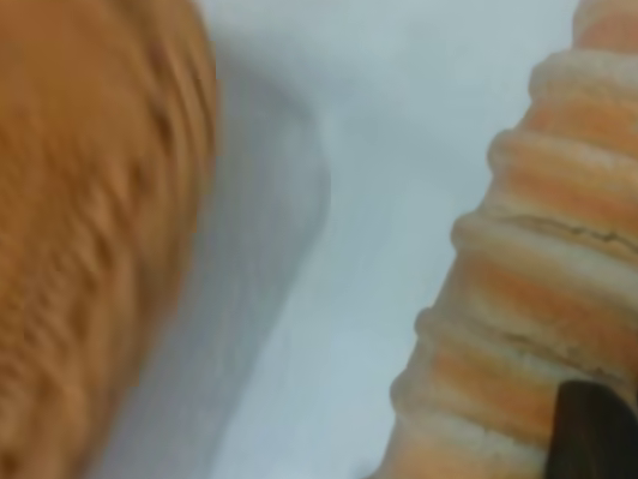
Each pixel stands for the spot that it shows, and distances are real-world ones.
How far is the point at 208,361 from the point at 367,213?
6.7 cm
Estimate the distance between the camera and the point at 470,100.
21.5 cm
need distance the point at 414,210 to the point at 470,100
3.6 cm
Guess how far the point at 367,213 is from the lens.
21.9 cm
